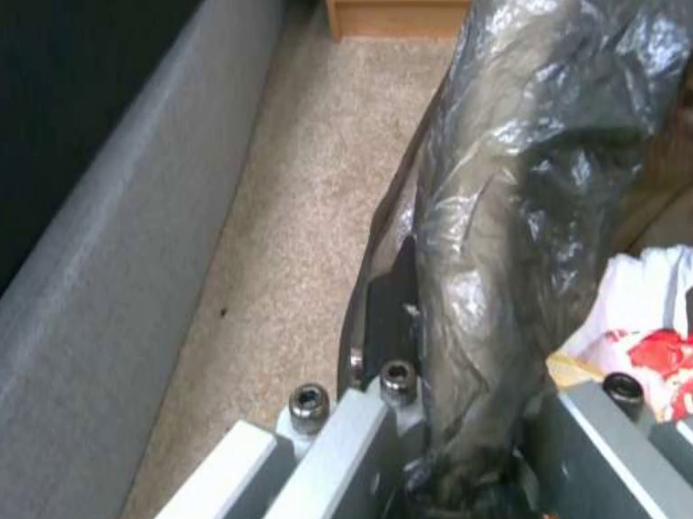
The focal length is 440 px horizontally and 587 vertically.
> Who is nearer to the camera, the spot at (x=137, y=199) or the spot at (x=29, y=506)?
The spot at (x=29, y=506), it seems.
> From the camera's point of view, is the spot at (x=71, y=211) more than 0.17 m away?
Yes.
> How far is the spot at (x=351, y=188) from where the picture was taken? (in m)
Its depth is about 0.611 m.
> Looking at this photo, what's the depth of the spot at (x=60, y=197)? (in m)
It's roughly 0.361 m from the lens.
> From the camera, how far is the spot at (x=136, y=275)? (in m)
About 0.442 m from the camera.
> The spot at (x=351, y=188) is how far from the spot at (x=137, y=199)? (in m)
I get 0.274 m.
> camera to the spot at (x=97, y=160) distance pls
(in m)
About 0.395 m.
